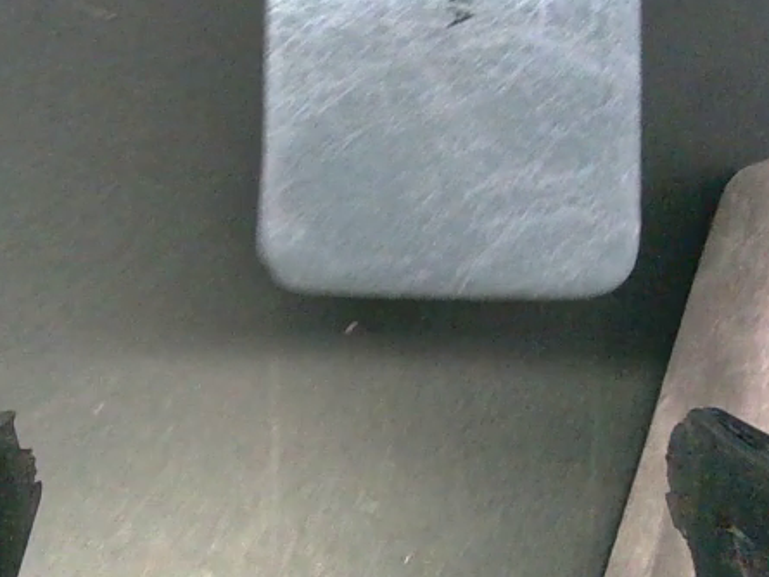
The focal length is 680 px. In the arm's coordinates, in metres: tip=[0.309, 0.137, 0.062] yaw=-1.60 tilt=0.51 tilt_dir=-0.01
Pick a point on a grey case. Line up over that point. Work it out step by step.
Grey case: at (451, 158)
Going straight down, the gripper lands at: (351, 380)
Gap right in the picture ≈ 0.017 m
Gap up in the picture ≈ 0.044 m
Picture right, in the arm's axes = (cos(yaw), sin(yaw)) = (cos(-1.60), sin(-1.60)) = (-0.029, -1.000)
Picture up, in the arm's axes = (-sin(yaw), cos(yaw)) = (1.000, -0.029)
Move = gap right × picture right + gap up × picture up = 0.017 × (-0.029, -1.000) + 0.044 × (1.000, -0.029) = (0.044, -0.018) m
Goal = tip + move = (0.309, 0.137) + (0.044, -0.018) = (0.353, 0.119) m
Distance to move = √(0.044² + (-0.018)²) = 0.048 m
Lined up to begin with (within 0.02 m)? 0.048 ≥ 0.02, so no
